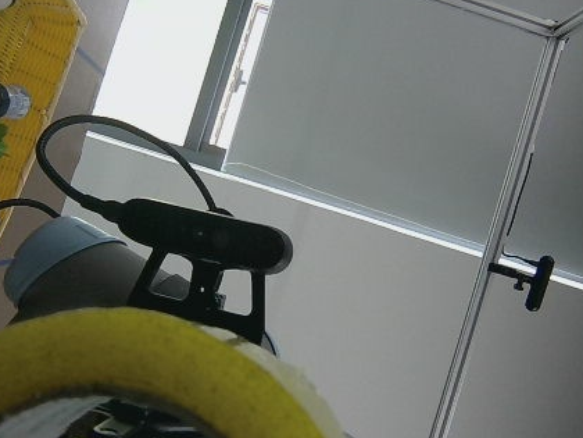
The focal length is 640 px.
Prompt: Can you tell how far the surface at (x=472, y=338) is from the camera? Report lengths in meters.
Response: roughly 1.386 meters

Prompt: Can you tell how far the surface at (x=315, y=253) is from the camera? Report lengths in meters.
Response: roughly 2.499 meters

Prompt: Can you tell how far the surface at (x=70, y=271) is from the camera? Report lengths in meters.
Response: roughly 0.427 meters

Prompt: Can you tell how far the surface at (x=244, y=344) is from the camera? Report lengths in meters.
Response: roughly 0.152 meters

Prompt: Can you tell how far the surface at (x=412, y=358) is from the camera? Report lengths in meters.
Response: roughly 2.529 meters

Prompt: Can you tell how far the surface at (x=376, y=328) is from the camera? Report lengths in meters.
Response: roughly 2.517 meters

